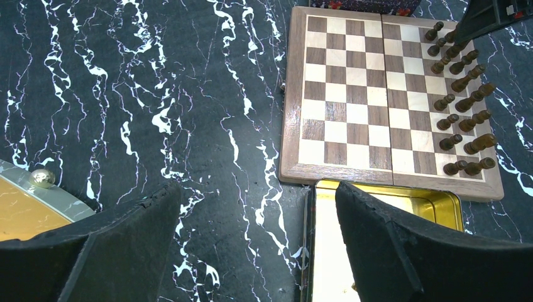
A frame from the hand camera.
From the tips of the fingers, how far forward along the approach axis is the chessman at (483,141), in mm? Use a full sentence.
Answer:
Projected onto the approach axis, the distance from the fingertips to the chessman at (483,141) comes to 142 millimeters.
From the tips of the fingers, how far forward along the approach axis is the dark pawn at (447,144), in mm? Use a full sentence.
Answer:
Projected onto the approach axis, the distance from the fingertips to the dark pawn at (447,144) comes to 151 millimeters.
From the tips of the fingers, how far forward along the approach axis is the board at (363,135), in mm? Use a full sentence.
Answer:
Projected onto the approach axis, the distance from the fingertips to the board at (363,135) comes to 168 millimeters.
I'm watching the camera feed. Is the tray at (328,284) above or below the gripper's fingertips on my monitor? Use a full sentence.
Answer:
The tray at (328,284) appears below the gripper's fingertips in the image.
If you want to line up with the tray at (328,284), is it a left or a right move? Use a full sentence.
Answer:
In this image, the tray at (328,284) sits on the gripper's right.
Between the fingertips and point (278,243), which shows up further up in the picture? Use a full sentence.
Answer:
In the picture, the fingertips appear further up.
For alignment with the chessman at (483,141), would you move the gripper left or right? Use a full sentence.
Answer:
With the gripper as reference, the chessman at (483,141) sits to the right.
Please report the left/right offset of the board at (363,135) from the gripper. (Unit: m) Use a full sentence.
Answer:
Taken left-right from the claw, the board at (363,135) is located 0.138 meters to the right.
